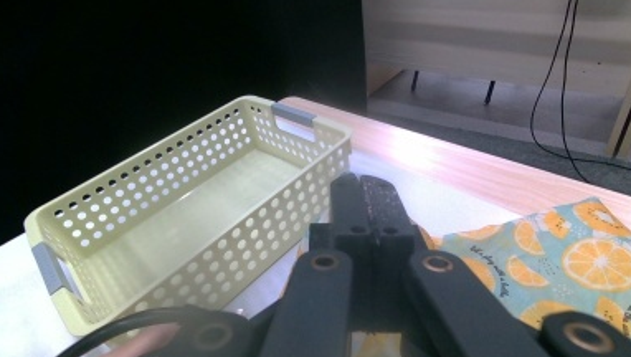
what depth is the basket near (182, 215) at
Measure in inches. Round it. About 18 inches.
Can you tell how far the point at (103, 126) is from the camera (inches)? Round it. Around 39 inches.
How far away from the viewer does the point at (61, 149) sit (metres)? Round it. It's roughly 0.93 metres from the lens.
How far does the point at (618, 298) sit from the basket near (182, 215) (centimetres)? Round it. About 44 centimetres, straight-line.
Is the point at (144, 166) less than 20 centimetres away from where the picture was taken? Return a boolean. False
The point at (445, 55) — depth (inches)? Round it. Roughly 59 inches from the viewpoint.
